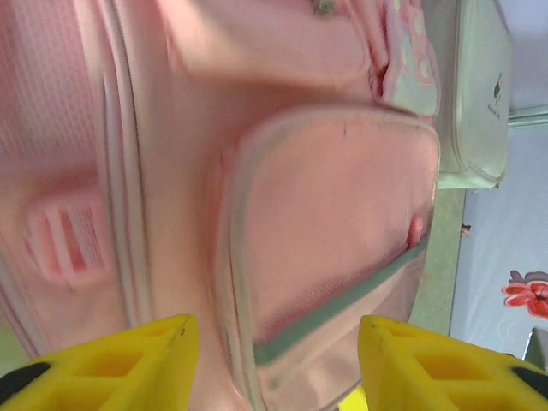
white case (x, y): column 479, row 94
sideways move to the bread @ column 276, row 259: no bread in this image
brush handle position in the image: not found
